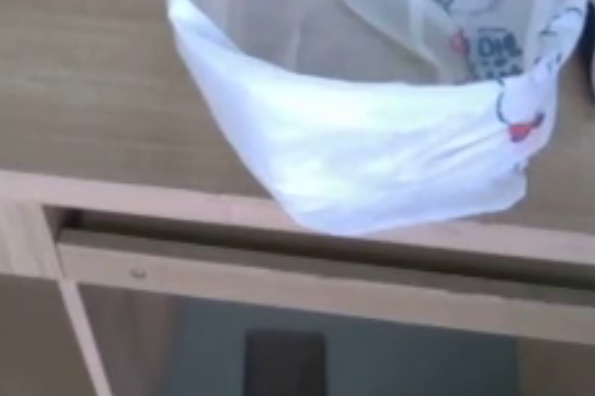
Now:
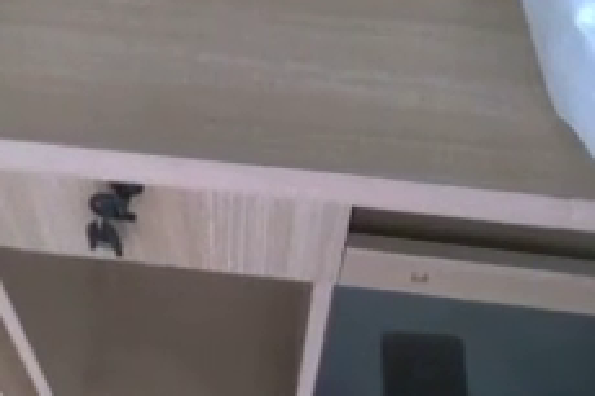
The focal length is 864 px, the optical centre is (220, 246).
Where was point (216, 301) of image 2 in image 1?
hidden
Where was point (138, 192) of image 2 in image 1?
out of view
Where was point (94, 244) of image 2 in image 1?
out of view
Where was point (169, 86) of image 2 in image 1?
out of view
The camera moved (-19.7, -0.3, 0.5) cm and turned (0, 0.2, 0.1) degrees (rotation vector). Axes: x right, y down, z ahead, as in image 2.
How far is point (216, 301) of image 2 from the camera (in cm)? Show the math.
Same point in image 1: hidden, so can't triangulate
Depth by eye ≈ 110.4 cm
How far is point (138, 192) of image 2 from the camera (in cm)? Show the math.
Same point in image 1: out of view, so can't triangulate
Depth by eye ≈ 54.5 cm
